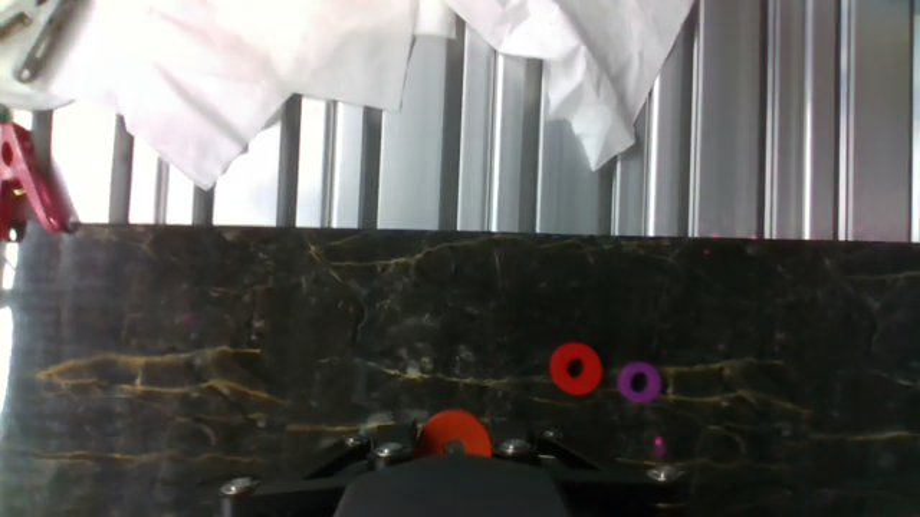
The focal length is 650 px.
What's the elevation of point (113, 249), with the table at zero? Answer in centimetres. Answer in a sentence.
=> Measured up from the table, point (113, 249) is at 0.0 centimeters.
